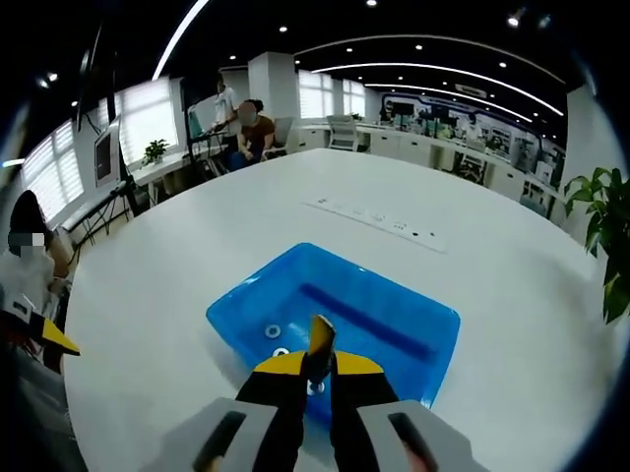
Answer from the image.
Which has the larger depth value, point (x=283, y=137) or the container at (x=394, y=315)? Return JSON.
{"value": "point (x=283, y=137)"}
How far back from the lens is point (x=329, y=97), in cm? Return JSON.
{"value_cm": 398}
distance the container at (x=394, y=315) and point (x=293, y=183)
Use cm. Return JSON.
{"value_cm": 44}
